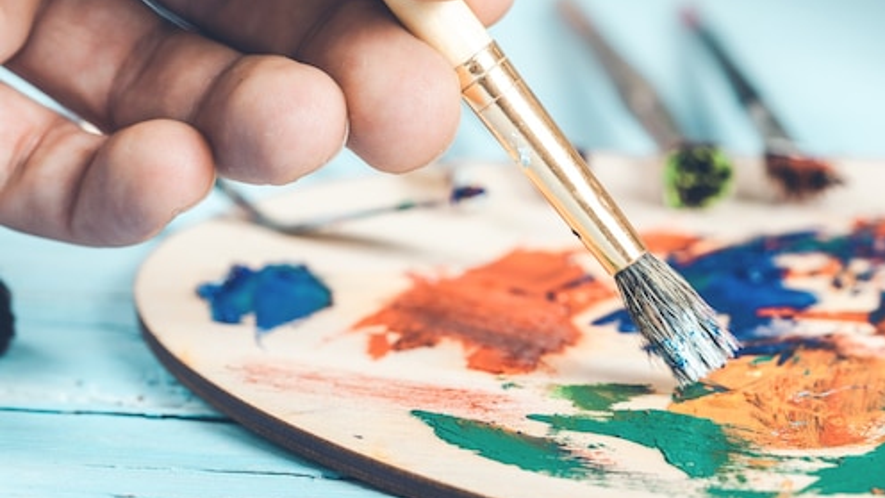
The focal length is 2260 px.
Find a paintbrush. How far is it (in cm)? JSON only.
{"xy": [571, 188], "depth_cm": 37.6}
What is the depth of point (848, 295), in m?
0.42
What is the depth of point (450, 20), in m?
0.37
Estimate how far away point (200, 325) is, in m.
0.40
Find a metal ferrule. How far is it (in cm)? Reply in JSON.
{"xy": [546, 157], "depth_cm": 37.6}
